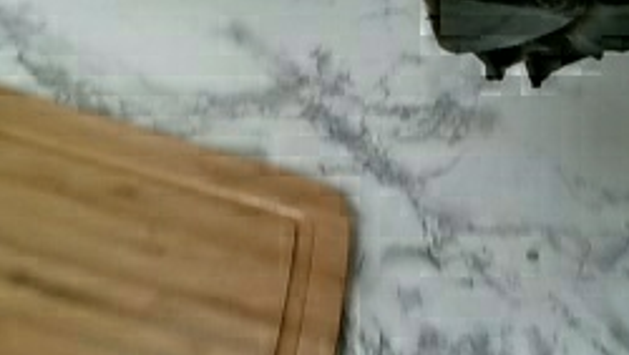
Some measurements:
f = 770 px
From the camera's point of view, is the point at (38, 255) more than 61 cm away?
No.
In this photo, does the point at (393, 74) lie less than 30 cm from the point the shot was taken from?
No.
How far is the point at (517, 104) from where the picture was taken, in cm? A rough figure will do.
40 cm.
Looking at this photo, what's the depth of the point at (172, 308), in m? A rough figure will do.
0.35 m.
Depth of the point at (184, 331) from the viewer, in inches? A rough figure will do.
14 in.
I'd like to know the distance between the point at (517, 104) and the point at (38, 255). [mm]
245 mm.
